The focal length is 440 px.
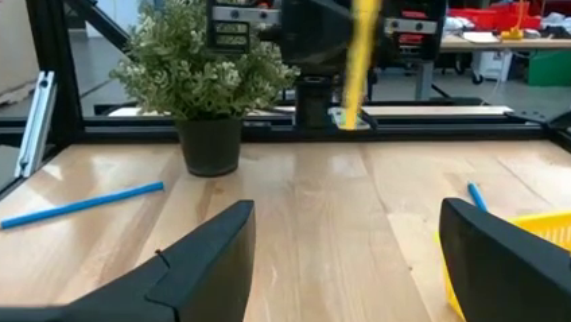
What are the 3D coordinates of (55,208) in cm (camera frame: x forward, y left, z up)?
(46.2, 23.8, -4.9)

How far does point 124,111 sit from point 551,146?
69.7 centimetres

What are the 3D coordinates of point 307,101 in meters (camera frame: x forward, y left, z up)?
(0.633, -0.033, 0.087)

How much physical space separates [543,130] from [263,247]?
498 mm

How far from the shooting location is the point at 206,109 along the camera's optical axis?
1.575 ft

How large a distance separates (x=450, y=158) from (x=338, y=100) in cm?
18.6

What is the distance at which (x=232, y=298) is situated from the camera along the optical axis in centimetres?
8.5

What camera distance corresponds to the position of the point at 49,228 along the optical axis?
1.431 ft

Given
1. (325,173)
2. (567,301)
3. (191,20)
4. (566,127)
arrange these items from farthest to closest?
1. (566,127)
2. (325,173)
3. (191,20)
4. (567,301)

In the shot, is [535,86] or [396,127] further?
[535,86]

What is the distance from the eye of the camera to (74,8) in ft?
1.879

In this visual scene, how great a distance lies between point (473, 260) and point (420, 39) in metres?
0.284

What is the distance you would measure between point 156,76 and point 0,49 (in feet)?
12.598

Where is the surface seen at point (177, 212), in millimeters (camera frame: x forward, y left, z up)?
(463, 113, -53)

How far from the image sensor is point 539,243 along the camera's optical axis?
0.076m

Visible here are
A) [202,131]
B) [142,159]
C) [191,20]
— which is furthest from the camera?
[142,159]

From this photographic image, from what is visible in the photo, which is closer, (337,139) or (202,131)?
(202,131)

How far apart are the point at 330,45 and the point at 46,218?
355 millimetres

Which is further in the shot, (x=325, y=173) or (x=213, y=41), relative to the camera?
(x=325, y=173)

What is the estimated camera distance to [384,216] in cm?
44.9

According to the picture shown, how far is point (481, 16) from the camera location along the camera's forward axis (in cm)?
241.2

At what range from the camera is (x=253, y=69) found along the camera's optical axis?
47.1cm

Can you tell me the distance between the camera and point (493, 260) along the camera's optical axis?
0.259 feet
